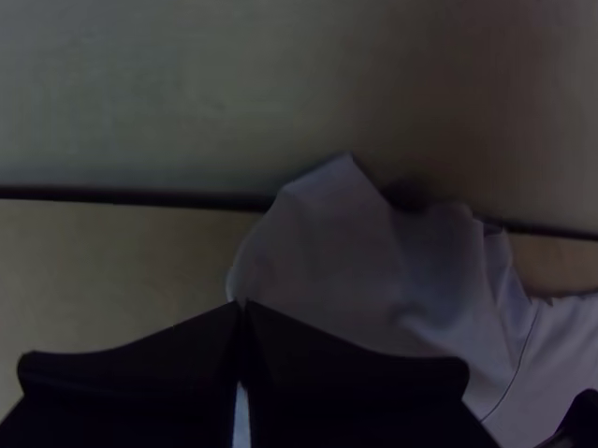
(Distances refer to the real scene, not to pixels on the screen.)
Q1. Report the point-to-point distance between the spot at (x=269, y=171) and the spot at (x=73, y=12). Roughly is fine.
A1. 12 centimeters

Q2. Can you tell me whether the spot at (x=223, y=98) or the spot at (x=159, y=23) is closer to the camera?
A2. The spot at (x=159, y=23)

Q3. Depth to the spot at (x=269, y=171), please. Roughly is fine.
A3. 17 centimeters

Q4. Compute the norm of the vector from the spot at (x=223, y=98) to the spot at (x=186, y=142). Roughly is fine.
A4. 4 centimeters

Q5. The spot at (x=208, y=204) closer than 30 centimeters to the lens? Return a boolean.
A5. True

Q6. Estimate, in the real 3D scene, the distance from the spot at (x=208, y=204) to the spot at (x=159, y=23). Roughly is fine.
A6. 12 centimeters

